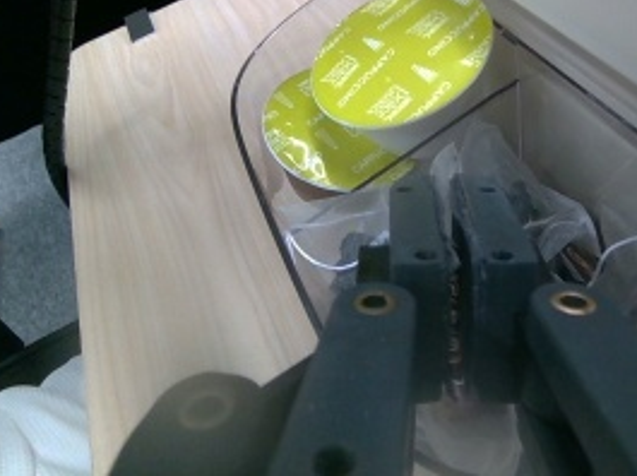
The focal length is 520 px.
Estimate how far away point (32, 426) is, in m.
0.278
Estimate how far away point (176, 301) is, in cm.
25.0
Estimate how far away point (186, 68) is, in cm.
38.2
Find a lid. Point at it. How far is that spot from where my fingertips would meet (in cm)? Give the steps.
Where the fingertips would meet: at (437, 217), depth: about 11.2 cm
Lid: at (402, 58), depth: about 14.3 cm
Ahead = object depth - fingertip depth = 14.3 - 11.2 = 3.1 cm
Right of the fingertips: about -0.7 cm
Down from the fingertips: about -4.2 cm
Total distance = sqrt(ahead^2 + right^2 + down^2) = sqrt(3.1^2 + (-0.7)^2 + (-4.2)^2) = 5.3 cm
